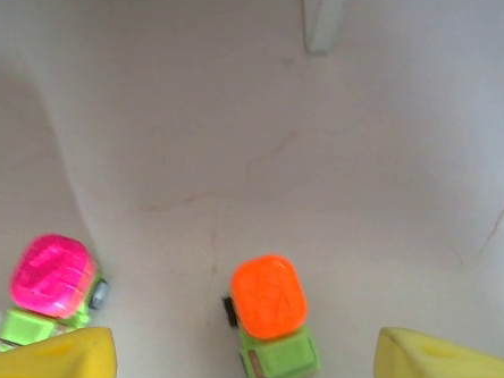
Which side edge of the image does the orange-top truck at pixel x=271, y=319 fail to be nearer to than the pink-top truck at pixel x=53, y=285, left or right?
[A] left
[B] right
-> [A] left
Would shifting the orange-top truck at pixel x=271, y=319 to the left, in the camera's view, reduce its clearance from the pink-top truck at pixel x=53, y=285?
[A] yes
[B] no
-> [A] yes
